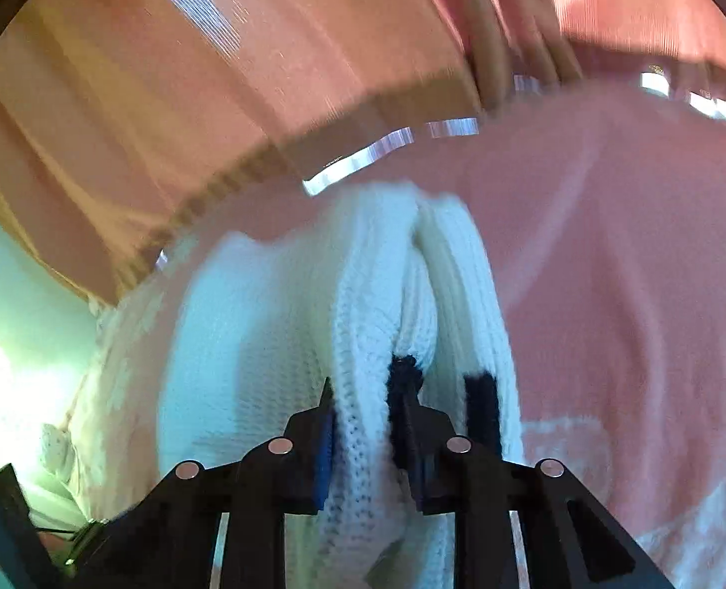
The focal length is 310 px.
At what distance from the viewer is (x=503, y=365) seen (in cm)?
10.3

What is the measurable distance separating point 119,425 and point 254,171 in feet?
1.41

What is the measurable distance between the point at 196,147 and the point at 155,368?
0.33m

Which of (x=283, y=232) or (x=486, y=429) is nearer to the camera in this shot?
(x=486, y=429)

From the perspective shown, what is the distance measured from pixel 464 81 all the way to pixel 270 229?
11.72 inches

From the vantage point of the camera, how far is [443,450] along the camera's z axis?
2.72 inches

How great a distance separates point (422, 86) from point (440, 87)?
2.1 centimetres

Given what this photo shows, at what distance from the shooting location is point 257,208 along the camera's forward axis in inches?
17.93

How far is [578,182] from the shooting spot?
185 millimetres

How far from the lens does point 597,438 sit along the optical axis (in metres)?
0.10

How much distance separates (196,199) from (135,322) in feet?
0.86

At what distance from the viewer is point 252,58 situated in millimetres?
256

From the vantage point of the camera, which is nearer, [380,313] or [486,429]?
[486,429]

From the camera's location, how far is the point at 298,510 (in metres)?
0.06

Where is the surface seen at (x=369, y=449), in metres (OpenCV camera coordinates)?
(0.002, 0.048, 0.087)

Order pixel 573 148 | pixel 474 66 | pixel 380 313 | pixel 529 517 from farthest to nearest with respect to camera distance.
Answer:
pixel 474 66 > pixel 573 148 > pixel 380 313 > pixel 529 517

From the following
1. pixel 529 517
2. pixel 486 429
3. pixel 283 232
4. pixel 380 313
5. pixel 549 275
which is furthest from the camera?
pixel 283 232

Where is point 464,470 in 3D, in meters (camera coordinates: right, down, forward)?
(0.024, 0.041, 0.061)

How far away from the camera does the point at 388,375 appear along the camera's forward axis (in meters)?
0.10

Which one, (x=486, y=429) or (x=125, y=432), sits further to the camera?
(x=125, y=432)

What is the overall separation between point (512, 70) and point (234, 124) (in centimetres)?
37.9

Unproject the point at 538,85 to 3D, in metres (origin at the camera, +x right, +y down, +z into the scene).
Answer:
(0.224, -0.274, 0.280)

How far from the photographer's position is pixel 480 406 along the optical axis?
0.322 ft
